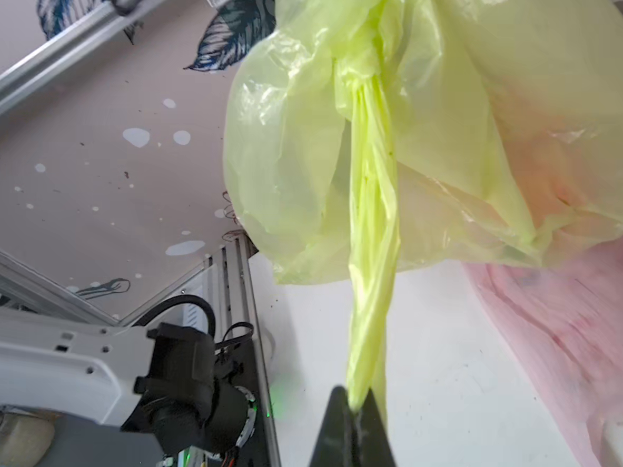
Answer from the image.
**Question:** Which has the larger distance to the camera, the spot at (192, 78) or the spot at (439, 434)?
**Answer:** the spot at (192, 78)

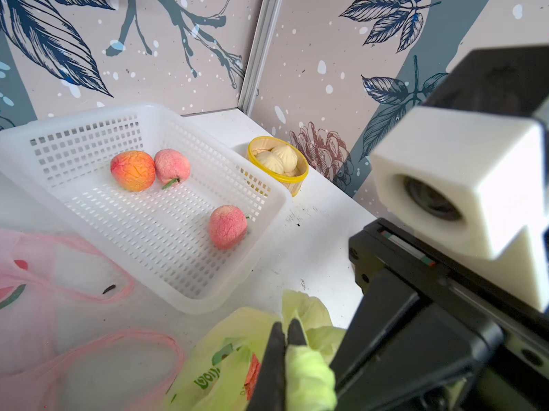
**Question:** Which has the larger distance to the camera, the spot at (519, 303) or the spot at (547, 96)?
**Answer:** the spot at (519, 303)

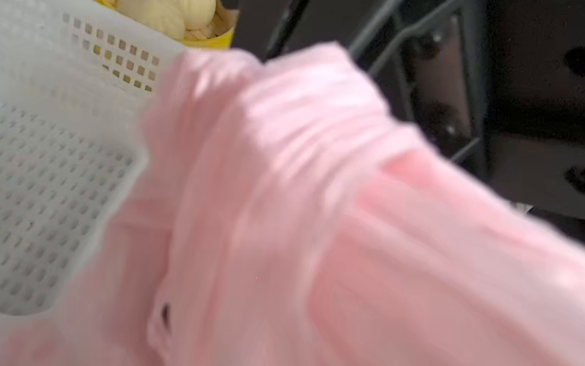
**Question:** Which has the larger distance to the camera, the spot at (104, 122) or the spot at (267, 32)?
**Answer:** the spot at (104, 122)

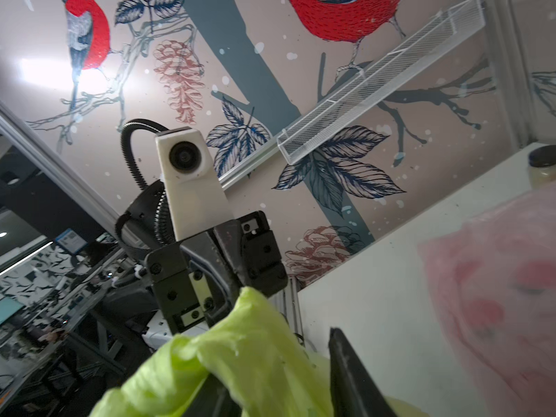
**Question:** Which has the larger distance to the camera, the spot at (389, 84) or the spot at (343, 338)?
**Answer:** the spot at (389, 84)

